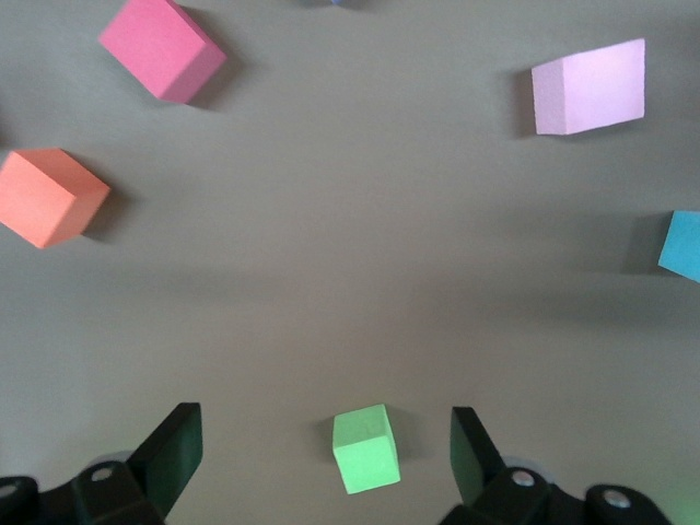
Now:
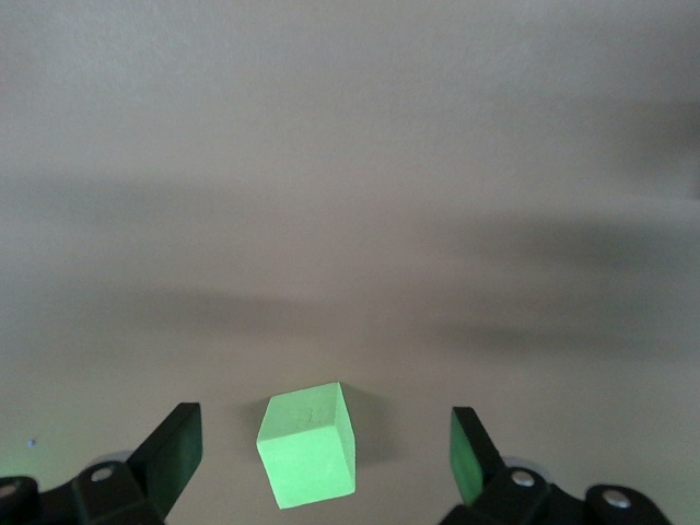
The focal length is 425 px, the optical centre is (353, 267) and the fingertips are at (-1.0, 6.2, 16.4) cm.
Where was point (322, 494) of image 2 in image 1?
[377, 483]
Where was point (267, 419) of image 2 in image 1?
[336, 432]
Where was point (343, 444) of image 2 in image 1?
[391, 448]
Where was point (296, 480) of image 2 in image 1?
[360, 474]
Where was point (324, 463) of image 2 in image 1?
[379, 461]
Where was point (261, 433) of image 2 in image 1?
[335, 442]
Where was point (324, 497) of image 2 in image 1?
[379, 484]
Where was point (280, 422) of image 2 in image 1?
[346, 434]
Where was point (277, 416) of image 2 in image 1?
[343, 430]
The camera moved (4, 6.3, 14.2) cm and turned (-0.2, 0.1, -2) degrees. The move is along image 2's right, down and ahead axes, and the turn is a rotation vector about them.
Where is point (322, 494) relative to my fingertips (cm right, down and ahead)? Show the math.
In image 1: (377, 483)
Lens distortion: small
Corrected for the turn = (377, 483) rotated by (0.2, -0.1, 2) degrees = (369, 482)
Parallax in x = 369 − 322 = 47 px
Pixels from centre = 369 − 353 = 16 px
Depth = (focal length × move right − pixels from centre × move ahead) ÷ parallax = (425 × 4 − 16 × 14.2) ÷ 47 = (1700 − 227.2) ÷ 47 = 1472.8 ÷ 47 = 31.3 cm
Right of the camera ≈ -2.3 cm
Down from the camera ≈ 16.9 cm
From the fingertips = (right, down, depth) − fingertips = (-2.3, 16.9, 31.3) − (-1.0, 6.2, 16.4) = (-1.3, 10.7, 14.9) cm
Between the fingers? no
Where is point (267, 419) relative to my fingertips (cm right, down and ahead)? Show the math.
In image 1: (336, 432)
Lens distortion: small
Corrected for the turn = (336, 432) rotated by (0.2, -0.1, 2) degrees = (330, 430)
Parallax in x = 330 − 267 = 63 px
Pixels from centre = 330 − 353 = -23 px
Depth = (focal length × move right − pixels from centre × move ahead) ÷ parallax = (425 × 4 − (-23) × 14.2) ÷ 63 = (1700 − (-326.6)) ÷ 63 = 2026.6 ÷ 63 = 32.2 cm
Right of the camera = (x − centre x) × depth ÷ focal length = (267 − 353) × 32.2 ÷ 425 = -6.5 cm
Down from the camera = (y − centre y) × depth ÷ focal length = (419 − 267) × 32.2 ÷ 425 = 11.5 cm
From the fingertips = (right, down, depth) − fingertips = (-6.5, 11.5, 32.2) − (-1.0, 6.2, 16.4) = (-5.5, 5.3, 15.8) cm
Between the fingers? no
